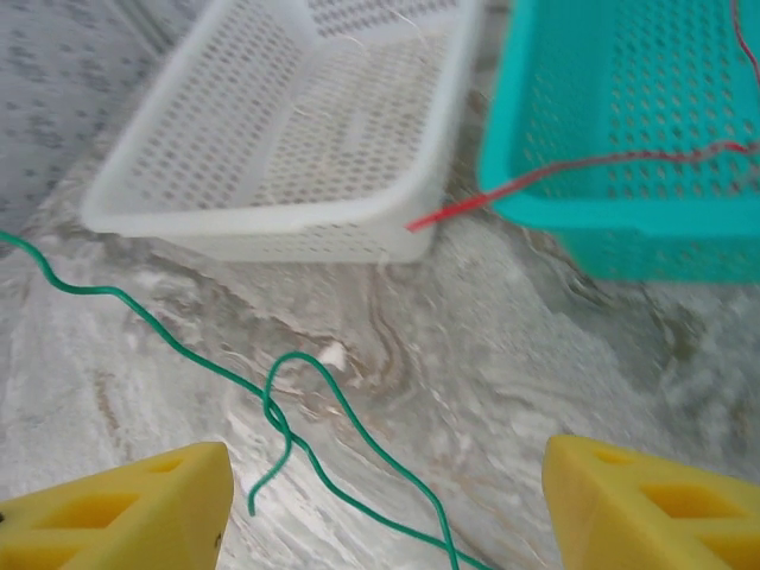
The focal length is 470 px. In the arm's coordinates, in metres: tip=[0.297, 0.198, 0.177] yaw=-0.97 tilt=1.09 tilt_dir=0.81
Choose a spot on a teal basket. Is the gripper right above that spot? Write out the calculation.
Teal basket: pixel (610, 76)
Going straight down, the gripper lands at: (517, 542)
Error right in the picture ≈ 0.121 m
Error up in the picture ≈ 0.288 m
Picture right, in the arm's axes = (cos(yaw), sin(yaw)) = (cos(-0.97), sin(-0.97)) = (0.565, -0.825)
Picture up, in the arm's axes = (-sin(yaw), cos(yaw)) = (0.825, 0.565)
Move = error right · picture right + error up · picture up = 0.121 · (0.565, -0.825) + 0.288 · (0.825, 0.565) = (0.306, 0.063) m
Target = tip + move = (0.297, 0.198) + (0.306, 0.063) = (0.603, 0.261) m
Distance to move = √(0.306² + 0.063²) = 0.312 m
Lined up (within 0.02 m)? 0.312 ≥ 0.02, so no
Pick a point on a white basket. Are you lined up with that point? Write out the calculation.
White basket: pixel (291, 137)
Going straight down, the gripper lands at: (517, 542)
Error right in the picture ≈ -0.148 m
Error up in the picture ≈ 0.347 m
Picture right, in the arm's axes = (cos(yaw), sin(yaw)) = (cos(-0.97), sin(-0.97)) = (0.565, -0.825)
Picture up, in the arm's axes = (-sin(yaw), cos(yaw)) = (0.825, 0.565)
Move = error right · picture right + error up · picture up = -0.148 · (0.565, -0.825) + 0.347 · (0.825, 0.565) = (0.203, 0.318) m
Target = tip + move = (0.297, 0.198) + (0.203, 0.318) = (0.500, 0.516) m
Distance to move = √(0.203² + 0.318²) = 0.377 m
Lined up (within 0.02 m)? 0.377 ≥ 0.02, so no
